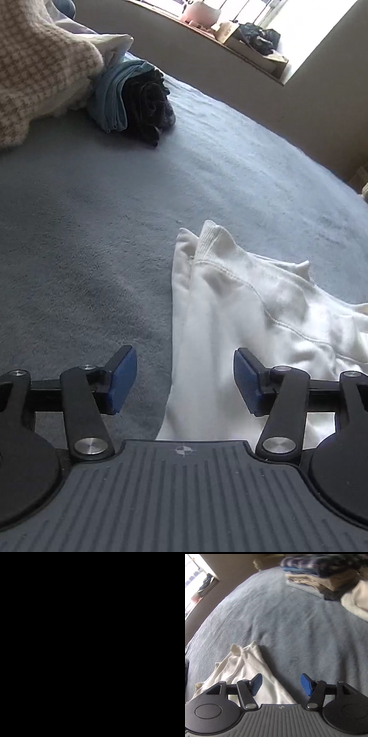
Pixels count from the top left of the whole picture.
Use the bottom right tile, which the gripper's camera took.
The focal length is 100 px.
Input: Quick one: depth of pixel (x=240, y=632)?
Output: 38.7 centimeters.
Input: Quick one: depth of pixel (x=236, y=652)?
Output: 33.0 centimeters.
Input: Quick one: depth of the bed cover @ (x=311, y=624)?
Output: 26.5 centimeters.
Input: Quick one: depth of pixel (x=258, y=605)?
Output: 43.5 centimeters.
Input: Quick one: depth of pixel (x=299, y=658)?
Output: 23.6 centimeters.
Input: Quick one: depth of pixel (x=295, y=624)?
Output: 28.9 centimeters.
